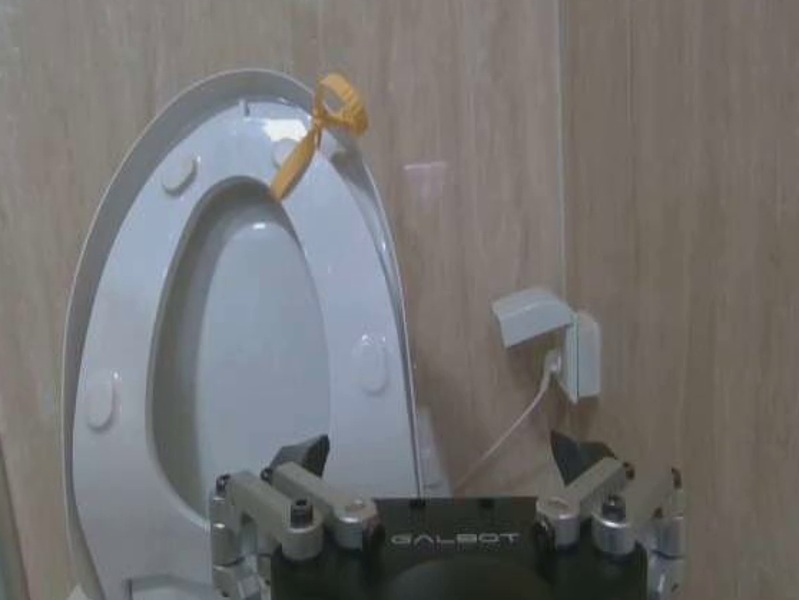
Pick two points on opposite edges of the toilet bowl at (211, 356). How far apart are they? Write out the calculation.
Actual span ~ 37.2 cm
Edge pixels: (64, 365), (407, 345)
Apparent span = sqrt((407 - 64)**2 + (365 - 345)**2) = 344 px
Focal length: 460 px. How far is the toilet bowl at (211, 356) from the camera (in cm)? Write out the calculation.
Distance = focal length * actual span / apparent span = 460 * 37.2 / 344 = 49.7 cm
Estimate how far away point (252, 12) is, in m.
0.769
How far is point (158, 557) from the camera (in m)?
0.507
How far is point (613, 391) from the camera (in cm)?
65.6
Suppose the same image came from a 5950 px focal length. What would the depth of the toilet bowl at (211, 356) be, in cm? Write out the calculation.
Distance = focal length * actual span / apparent span = 5950 * 37.2 / 344 = 643.4 cm
